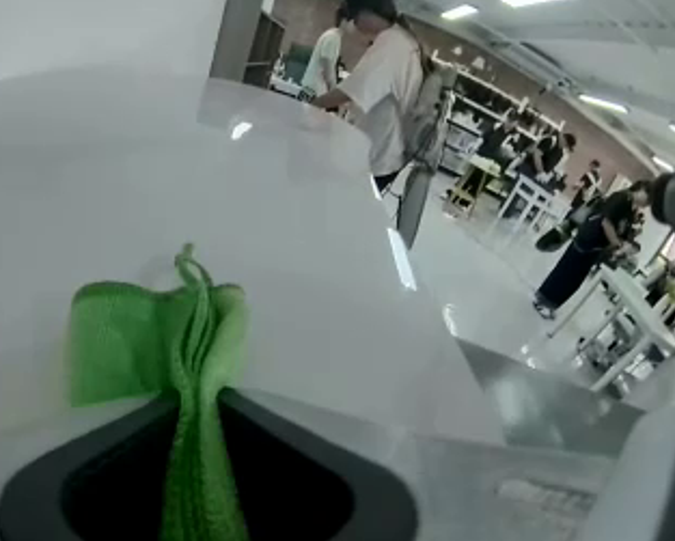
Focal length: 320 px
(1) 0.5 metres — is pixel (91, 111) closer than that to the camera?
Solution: Yes.
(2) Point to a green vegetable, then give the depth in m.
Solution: I don't see any green vegetable in this image.
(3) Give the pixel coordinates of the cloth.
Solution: (164, 352)
